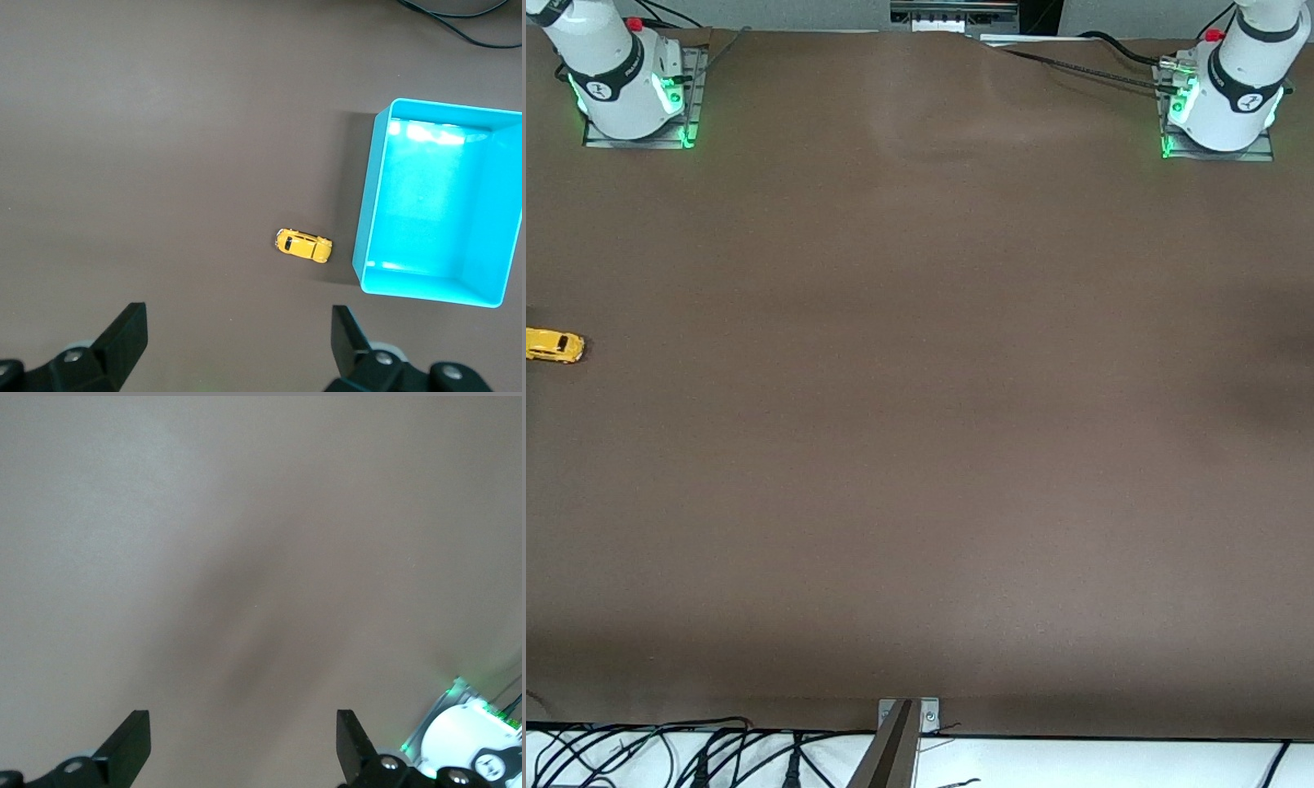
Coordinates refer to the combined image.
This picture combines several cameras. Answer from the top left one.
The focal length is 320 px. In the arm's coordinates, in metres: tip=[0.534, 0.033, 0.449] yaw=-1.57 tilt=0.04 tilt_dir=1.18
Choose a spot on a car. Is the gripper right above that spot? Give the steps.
Car: at (303, 245)
Where the gripper would land: (263, 204)
Error right in the image ~ 0.076 m
Error up in the image ~ -0.075 m
Image right, in the arm's axes = (cos(yaw), sin(yaw)) = (cos(-1.57), sin(-1.57)) = (0.001, -1.000)
Image up, in the arm's axes = (-sin(yaw), cos(yaw)) = (1.000, 0.001)
Move = error right * image right + error up * image up = 0.076 * (0.001, -1.000) + (-0.075) * (1.000, 0.001) = (-0.075, -0.076) m
Target = tip + move = (0.534, 0.033) + (-0.075, -0.076) = (0.459, -0.043) m
Distance to move = sqrt((-0.075)**2 + (-0.076)**2) = 0.107 m
Lined up (within 0.02 m)? 0.107 >= 0.02, so no
